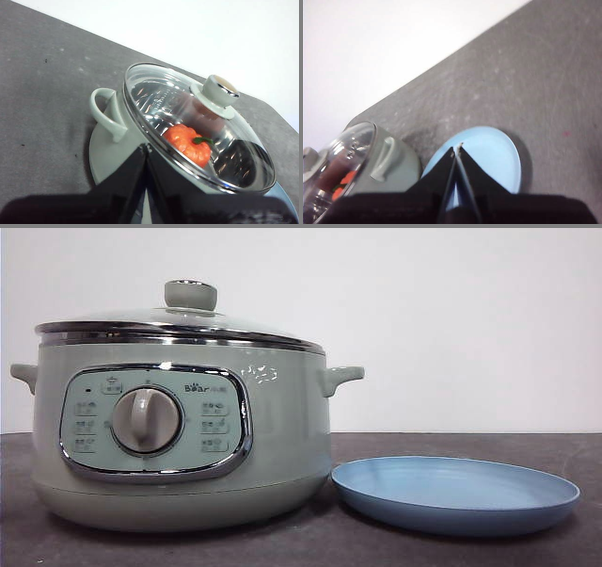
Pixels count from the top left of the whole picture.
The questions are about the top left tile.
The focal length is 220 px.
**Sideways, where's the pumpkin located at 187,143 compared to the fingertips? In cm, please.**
Maybe 5.9cm to the right.

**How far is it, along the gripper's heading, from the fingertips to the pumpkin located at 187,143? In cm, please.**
16.1cm forward.

